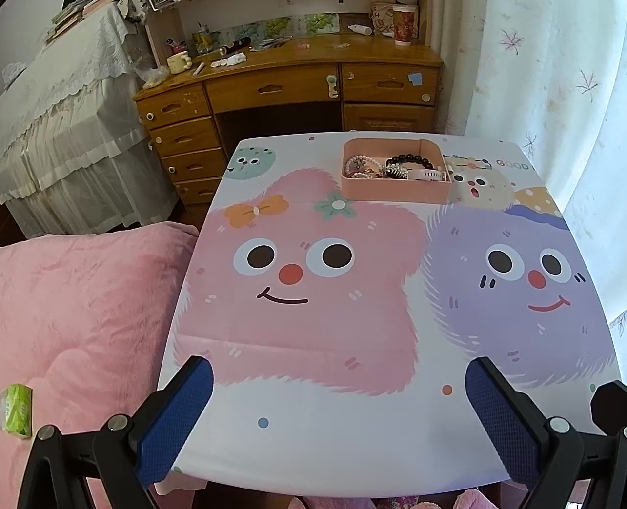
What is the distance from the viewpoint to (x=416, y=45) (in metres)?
0.928

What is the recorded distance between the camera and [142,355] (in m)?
0.539

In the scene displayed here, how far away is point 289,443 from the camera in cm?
28.2

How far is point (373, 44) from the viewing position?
93.8 cm

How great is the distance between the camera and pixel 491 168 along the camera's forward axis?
51.7cm

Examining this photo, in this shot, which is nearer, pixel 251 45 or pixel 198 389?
pixel 198 389

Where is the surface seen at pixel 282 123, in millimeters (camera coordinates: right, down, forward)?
(-153, -614, 1308)

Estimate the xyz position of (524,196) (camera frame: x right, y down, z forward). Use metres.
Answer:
(0.395, -0.118, 0.461)

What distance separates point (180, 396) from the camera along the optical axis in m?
0.083

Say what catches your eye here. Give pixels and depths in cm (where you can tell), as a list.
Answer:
- wooden desk [289,86]: 93.3 cm
- pink tray [394,190]: 46.0 cm
- white curtain [606,139]
- pink blanket [60,295]
- small table [338,432]: 28.4 cm
- green packet [16,410]

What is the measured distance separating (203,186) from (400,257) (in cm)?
118.6

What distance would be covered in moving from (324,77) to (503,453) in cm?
106.5

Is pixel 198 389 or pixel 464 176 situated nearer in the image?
pixel 198 389

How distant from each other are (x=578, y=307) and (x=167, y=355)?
607 mm

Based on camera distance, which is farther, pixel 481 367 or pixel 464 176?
pixel 464 176

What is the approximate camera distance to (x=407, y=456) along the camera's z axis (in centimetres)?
25.5

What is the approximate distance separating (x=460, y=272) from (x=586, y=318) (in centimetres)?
22.9

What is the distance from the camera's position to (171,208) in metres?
1.463
